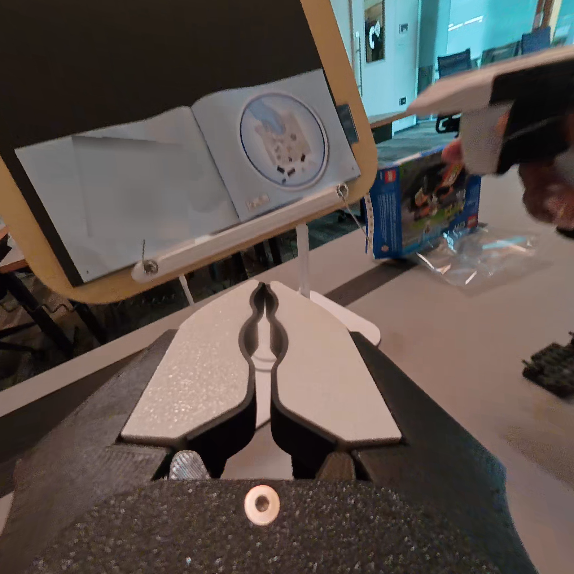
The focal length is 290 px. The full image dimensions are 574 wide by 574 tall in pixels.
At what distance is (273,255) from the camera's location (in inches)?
66.69

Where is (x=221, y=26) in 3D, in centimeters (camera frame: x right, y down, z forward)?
(-5.8, -22.3, 26.2)

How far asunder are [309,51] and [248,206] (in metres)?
0.167

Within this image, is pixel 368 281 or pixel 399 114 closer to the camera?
pixel 368 281

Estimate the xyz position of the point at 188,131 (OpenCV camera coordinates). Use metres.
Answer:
(-0.083, -0.129, 0.248)

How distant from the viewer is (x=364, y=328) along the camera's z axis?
0.369 meters

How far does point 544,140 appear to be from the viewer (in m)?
0.185

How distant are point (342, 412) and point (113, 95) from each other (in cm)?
28.1

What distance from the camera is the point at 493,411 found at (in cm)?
25.4

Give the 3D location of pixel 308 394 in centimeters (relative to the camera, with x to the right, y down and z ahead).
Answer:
(0.5, 2.8, 7.3)

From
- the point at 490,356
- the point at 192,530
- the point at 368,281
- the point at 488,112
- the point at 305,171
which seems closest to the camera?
the point at 192,530

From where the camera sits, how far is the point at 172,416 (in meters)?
0.064

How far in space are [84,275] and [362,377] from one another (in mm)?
224

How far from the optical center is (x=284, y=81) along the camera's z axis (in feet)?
0.925

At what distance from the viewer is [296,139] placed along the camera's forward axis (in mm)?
281

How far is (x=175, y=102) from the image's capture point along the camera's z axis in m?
0.244

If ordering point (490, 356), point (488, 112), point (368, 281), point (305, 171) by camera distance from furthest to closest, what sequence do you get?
1. point (368, 281)
2. point (490, 356)
3. point (305, 171)
4. point (488, 112)

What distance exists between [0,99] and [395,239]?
18.35 inches

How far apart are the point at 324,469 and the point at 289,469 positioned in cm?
21.7

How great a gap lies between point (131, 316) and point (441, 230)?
6.550 ft

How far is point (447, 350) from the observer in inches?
12.62

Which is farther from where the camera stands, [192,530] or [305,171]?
[305,171]
